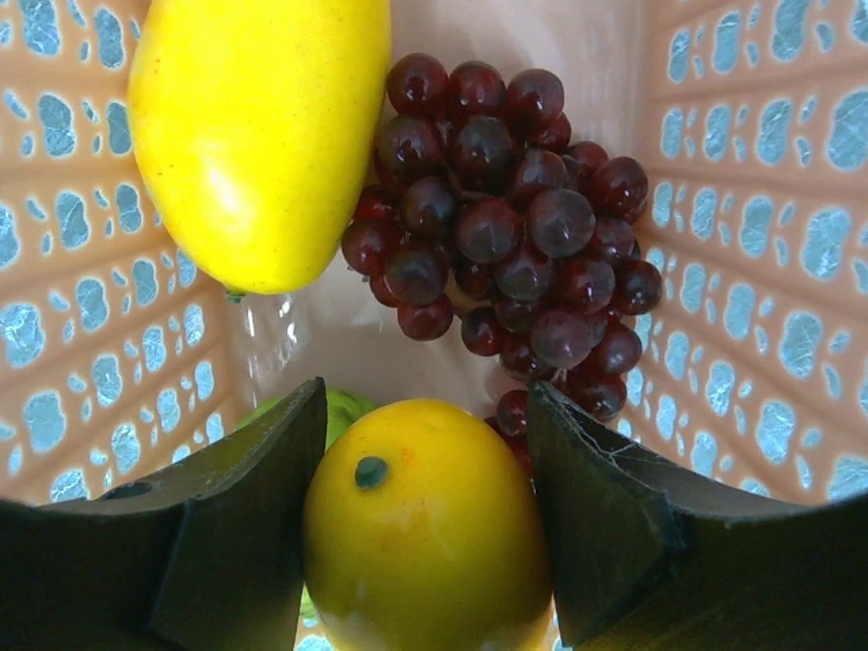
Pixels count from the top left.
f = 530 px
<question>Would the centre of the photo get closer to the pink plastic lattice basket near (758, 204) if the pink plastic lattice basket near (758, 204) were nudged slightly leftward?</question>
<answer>yes</answer>
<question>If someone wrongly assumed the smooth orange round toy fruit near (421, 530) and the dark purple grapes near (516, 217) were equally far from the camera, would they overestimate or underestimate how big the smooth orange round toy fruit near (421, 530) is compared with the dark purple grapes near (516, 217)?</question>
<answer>overestimate</answer>
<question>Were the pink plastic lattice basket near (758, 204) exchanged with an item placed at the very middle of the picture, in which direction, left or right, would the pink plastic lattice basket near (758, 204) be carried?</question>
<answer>left</answer>
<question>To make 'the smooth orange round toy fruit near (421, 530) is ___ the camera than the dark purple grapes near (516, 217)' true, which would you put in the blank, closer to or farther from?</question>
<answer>closer to</answer>
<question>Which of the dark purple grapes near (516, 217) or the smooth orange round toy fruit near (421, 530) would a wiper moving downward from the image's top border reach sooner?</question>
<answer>the dark purple grapes</answer>
